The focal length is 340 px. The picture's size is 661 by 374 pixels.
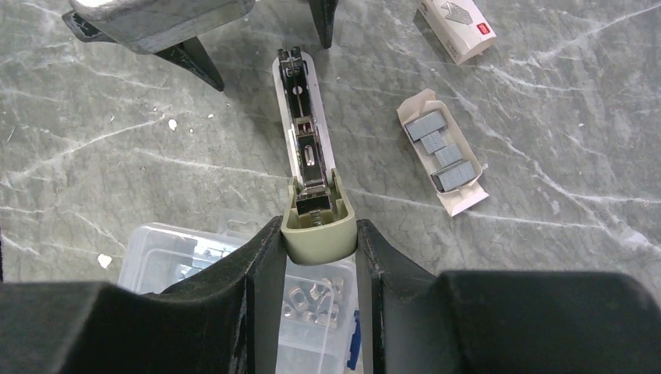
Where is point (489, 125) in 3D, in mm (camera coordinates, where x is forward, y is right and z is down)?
(239, 109, -42)

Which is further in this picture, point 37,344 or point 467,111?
point 467,111

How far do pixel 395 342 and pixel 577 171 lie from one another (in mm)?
236

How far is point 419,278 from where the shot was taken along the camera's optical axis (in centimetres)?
8.0

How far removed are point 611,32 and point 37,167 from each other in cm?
43.3

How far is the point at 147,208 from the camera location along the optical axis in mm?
239

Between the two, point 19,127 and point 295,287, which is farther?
point 19,127

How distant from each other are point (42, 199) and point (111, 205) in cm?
5.2

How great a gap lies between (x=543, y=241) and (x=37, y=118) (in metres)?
0.376

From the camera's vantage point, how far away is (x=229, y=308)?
2.69 inches

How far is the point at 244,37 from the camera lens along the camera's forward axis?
254 millimetres

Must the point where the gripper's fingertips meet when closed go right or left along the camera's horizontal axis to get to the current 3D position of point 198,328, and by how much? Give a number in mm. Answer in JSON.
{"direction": "left", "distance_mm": 16}

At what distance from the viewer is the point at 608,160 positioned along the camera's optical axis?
23.3 cm

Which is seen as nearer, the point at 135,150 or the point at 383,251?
the point at 383,251

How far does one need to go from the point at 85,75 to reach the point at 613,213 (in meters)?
0.395

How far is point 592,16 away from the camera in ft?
0.812

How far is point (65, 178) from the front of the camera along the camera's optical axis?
24.4cm

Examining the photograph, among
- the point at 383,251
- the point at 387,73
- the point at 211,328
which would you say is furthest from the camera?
the point at 387,73

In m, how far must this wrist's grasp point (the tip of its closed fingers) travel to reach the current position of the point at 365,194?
0.091

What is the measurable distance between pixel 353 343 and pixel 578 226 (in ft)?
0.564

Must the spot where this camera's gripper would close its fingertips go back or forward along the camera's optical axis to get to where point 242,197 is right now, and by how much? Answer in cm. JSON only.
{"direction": "forward", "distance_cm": 8.9}

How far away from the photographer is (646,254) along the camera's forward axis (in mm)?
224

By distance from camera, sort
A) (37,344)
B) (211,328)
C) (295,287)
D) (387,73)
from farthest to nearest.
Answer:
(387,73)
(295,287)
(211,328)
(37,344)

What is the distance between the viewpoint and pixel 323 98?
0.245 metres

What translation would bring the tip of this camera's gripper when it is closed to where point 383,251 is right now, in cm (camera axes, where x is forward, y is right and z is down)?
(-4.7, 2.0, 0.1)

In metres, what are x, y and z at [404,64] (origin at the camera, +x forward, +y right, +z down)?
(0.247, 0.050, -0.089)

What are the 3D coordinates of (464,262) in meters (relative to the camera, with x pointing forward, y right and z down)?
(0.227, 0.087, 0.052)
